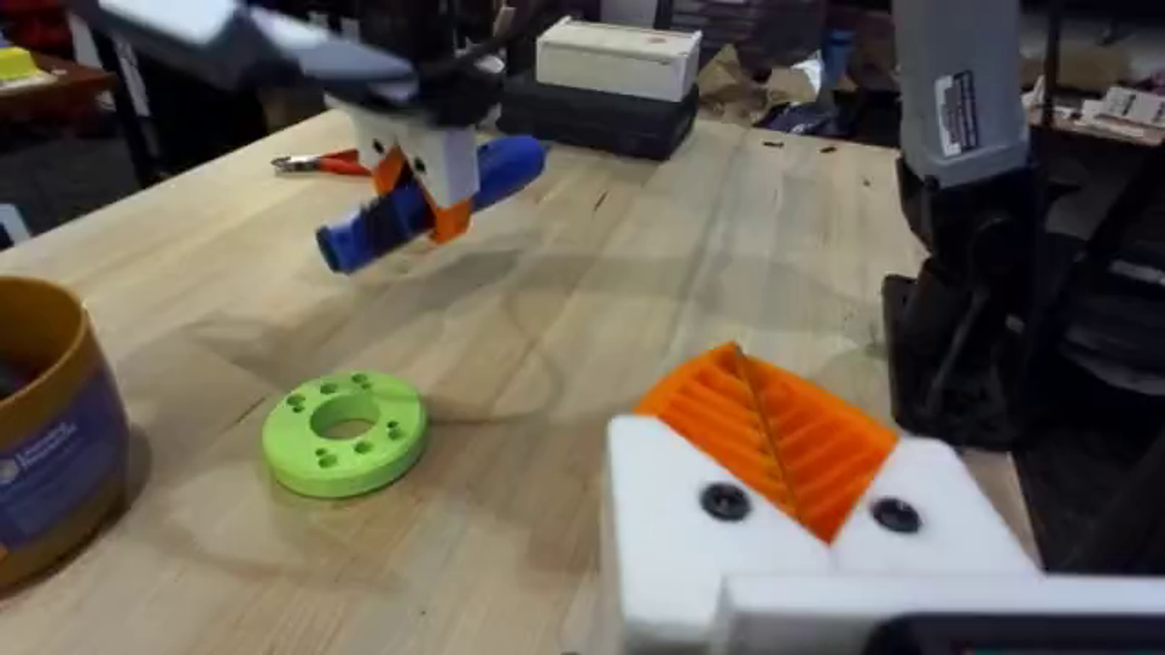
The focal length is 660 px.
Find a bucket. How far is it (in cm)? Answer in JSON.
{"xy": [50, 446], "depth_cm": 28.3}
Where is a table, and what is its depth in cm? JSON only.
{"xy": [601, 273], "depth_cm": 56.8}
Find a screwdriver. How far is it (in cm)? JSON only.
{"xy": [423, 202], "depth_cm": 45.7}
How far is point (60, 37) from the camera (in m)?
3.504
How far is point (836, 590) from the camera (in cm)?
8.6
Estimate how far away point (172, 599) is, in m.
0.301
